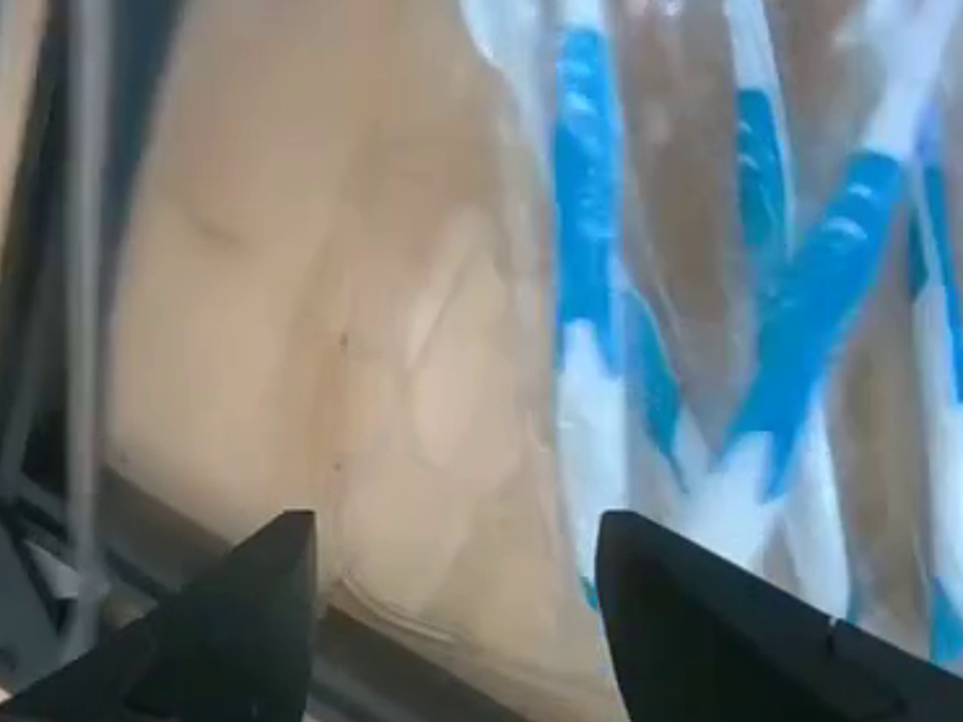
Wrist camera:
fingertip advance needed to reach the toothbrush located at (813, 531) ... 56 mm.
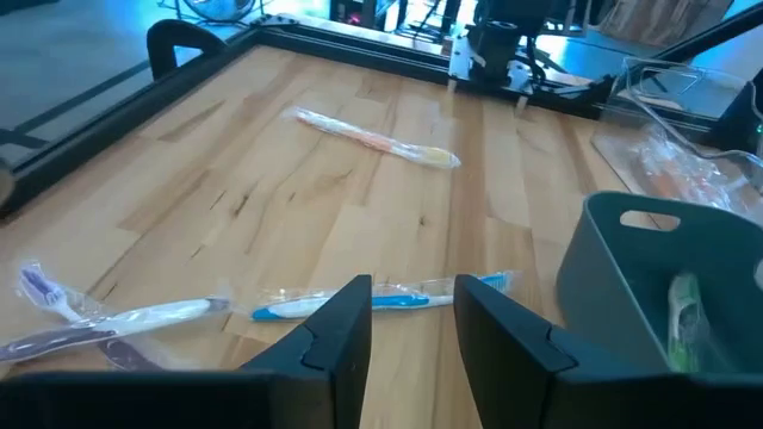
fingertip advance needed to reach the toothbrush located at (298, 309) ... 122 mm.
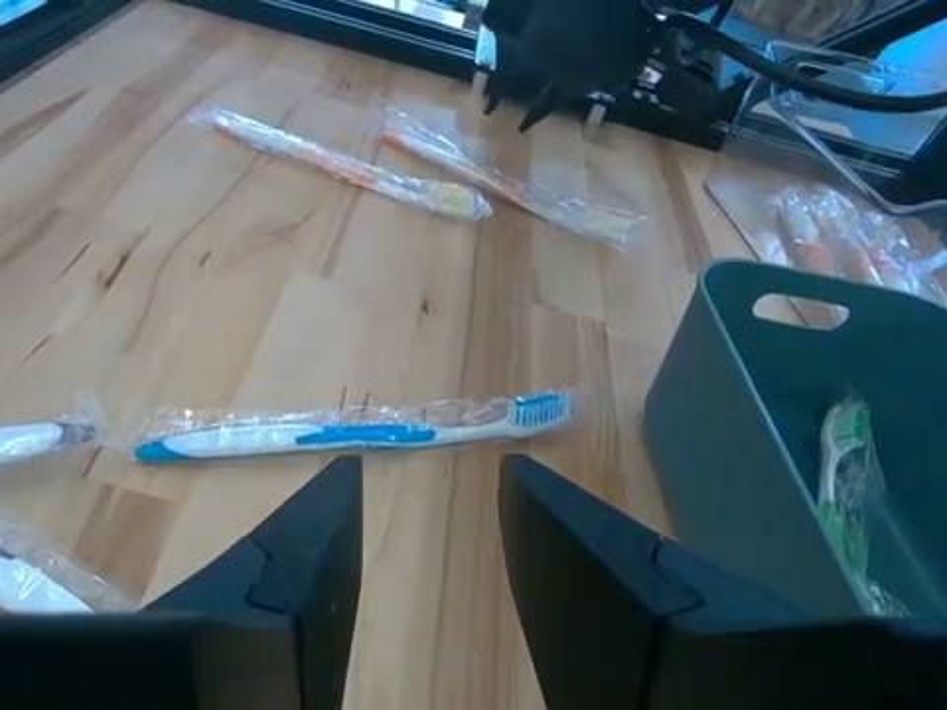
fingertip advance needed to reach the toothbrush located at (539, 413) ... 165 mm.
